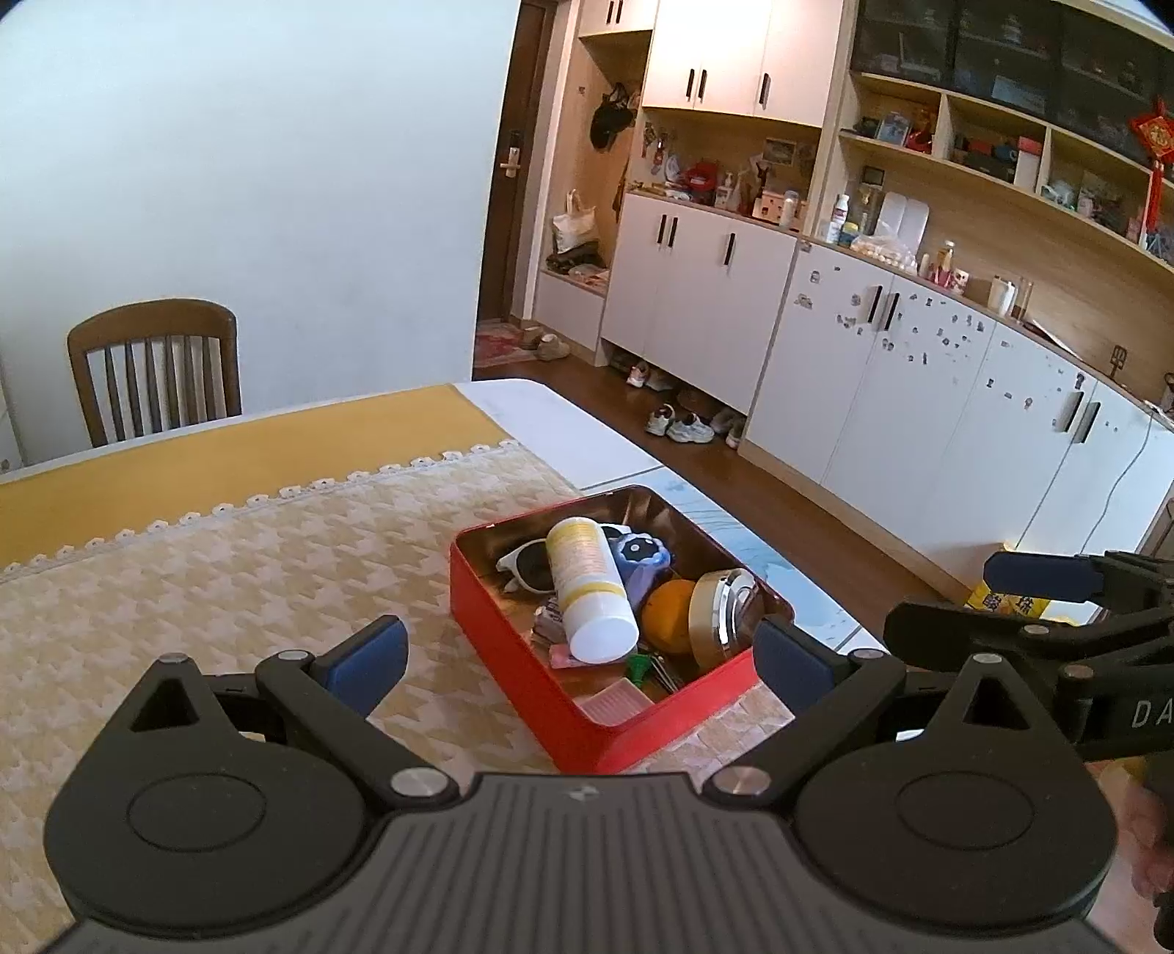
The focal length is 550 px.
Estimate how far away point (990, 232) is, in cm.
143.0
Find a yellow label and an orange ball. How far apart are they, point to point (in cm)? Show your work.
Yellow label: pixel (591, 588), depth ≈ 34.1 cm
Orange ball: pixel (669, 614), depth ≈ 35.9 cm
Offset in the image plane ≈ 5.7 cm
Depth offset = 35.9 - 34.1 = 1.8 cm
Total distance = √(offset in the image plane² + depth offset²) = √(5.7² + 1.8²) = 6.0 cm
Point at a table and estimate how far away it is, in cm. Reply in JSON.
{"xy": [220, 573], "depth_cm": 37.0}
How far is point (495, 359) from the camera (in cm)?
281.9
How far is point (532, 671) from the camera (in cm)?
29.8
